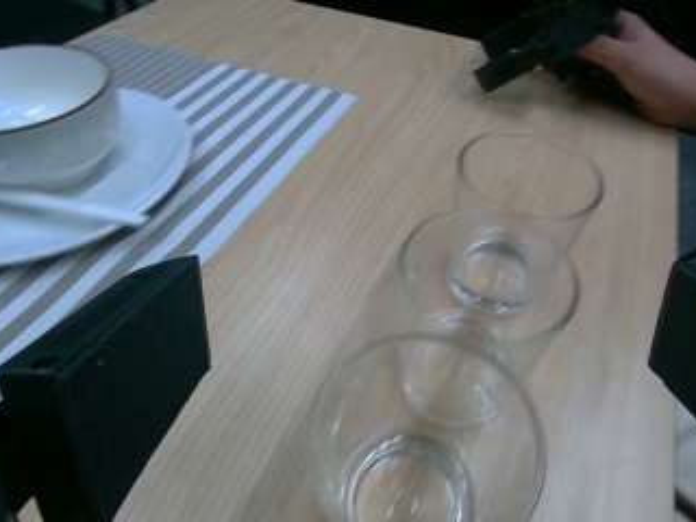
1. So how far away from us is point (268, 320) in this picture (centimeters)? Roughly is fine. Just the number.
28
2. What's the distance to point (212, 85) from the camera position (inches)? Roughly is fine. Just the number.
18
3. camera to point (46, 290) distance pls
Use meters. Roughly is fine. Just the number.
0.29
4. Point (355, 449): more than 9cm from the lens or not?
yes
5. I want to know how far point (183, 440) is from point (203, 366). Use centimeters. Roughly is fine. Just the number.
16
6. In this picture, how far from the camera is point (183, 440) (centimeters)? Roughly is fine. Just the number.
23
